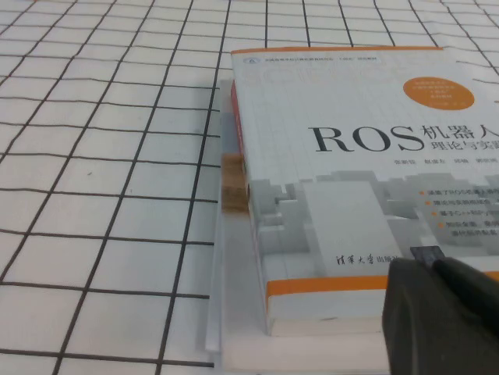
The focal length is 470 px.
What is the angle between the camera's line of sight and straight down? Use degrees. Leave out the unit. 49
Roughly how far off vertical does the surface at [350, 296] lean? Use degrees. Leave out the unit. 14
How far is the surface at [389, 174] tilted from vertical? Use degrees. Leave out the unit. 89
